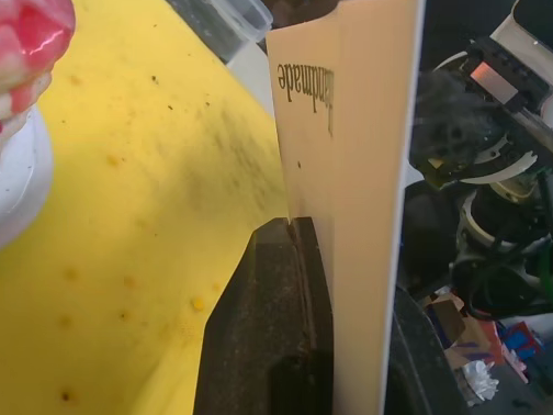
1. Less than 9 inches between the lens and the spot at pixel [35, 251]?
Yes.
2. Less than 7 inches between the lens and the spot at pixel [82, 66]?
No.
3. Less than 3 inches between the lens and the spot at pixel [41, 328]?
No.
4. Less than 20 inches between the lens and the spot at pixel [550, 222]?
Yes.
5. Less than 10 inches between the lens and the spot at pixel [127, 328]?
Yes.
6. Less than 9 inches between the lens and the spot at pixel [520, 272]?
No.
